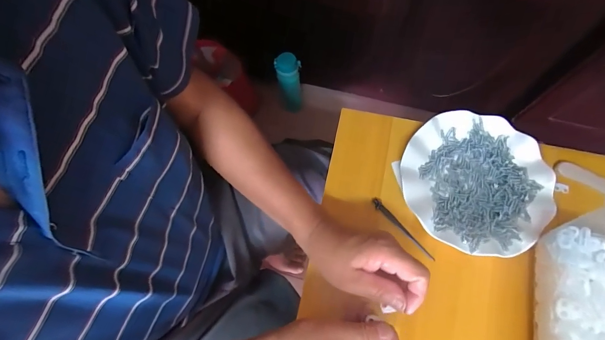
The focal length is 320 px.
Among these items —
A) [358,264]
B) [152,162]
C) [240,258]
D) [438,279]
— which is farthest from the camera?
[240,258]

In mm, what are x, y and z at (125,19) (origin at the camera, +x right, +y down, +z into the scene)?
(-141, -121, 253)

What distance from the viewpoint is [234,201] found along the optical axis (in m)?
0.49

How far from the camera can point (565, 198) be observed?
0.42 meters

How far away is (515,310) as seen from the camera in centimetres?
37.6

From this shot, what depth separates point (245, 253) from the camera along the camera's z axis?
50.7 centimetres

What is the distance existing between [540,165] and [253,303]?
0.45 meters

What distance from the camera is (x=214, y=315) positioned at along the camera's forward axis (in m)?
0.46

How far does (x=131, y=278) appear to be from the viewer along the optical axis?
285mm

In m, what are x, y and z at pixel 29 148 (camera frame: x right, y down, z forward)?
(-0.155, -0.012, 0.180)

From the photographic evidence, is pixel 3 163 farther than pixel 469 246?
No

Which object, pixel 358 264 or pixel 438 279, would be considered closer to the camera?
pixel 358 264

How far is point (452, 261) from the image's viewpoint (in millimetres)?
421

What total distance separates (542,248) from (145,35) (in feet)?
1.56

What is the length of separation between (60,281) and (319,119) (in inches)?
36.32

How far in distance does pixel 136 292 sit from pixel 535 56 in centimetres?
86.2

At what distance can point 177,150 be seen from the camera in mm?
324

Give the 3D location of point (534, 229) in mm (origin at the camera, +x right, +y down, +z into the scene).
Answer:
(278, 72, 381)

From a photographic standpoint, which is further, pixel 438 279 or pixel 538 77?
pixel 538 77

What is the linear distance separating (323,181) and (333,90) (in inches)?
23.26

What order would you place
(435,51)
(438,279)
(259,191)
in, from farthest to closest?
(435,51) → (438,279) → (259,191)

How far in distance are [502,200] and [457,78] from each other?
0.56 m

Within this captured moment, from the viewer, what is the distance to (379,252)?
312 mm
